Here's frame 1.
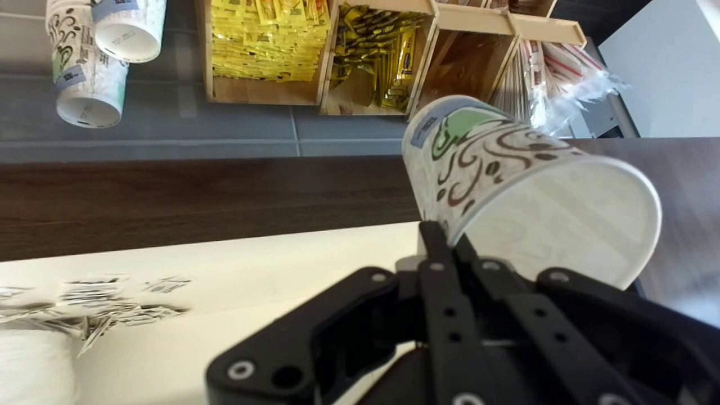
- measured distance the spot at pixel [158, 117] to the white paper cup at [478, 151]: 573 mm
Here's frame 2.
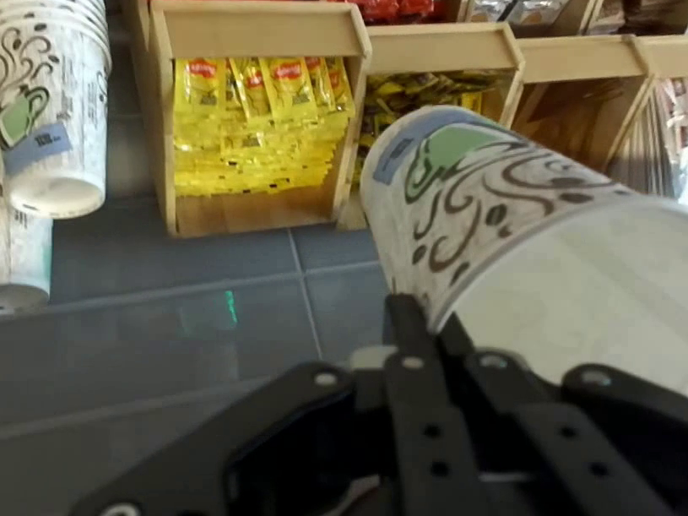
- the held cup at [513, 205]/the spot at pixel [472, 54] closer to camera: The held cup at [513, 205]
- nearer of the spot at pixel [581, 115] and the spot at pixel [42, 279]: The spot at pixel [42, 279]
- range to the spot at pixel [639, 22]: 797 mm
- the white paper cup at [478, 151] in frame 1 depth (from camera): 160 mm
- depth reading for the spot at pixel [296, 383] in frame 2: 117 mm
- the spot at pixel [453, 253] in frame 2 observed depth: 156 mm
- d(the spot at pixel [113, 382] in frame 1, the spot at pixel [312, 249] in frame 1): 317 mm
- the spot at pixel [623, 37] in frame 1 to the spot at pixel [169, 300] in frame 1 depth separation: 2171 mm
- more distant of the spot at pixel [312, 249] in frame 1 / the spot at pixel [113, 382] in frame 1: The spot at pixel [113, 382] in frame 1
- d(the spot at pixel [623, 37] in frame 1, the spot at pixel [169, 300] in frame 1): 3027 mm
